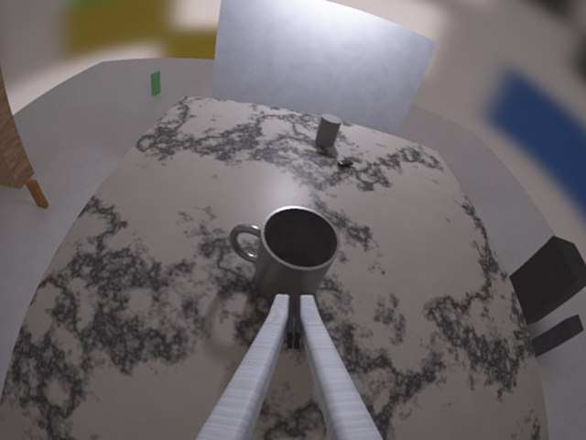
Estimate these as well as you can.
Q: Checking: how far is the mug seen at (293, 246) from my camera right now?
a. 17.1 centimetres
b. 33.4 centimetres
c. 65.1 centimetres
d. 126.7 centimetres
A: b. 33.4 centimetres
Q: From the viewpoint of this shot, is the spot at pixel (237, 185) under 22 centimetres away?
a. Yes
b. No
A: b. No
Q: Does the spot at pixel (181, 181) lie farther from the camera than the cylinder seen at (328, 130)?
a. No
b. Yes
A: a. No
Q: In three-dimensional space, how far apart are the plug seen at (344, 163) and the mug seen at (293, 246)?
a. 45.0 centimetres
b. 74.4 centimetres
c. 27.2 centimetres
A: c. 27.2 centimetres
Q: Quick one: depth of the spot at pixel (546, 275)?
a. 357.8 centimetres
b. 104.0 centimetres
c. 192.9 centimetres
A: b. 104.0 centimetres
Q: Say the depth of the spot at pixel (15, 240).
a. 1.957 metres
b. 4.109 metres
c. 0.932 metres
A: c. 0.932 metres
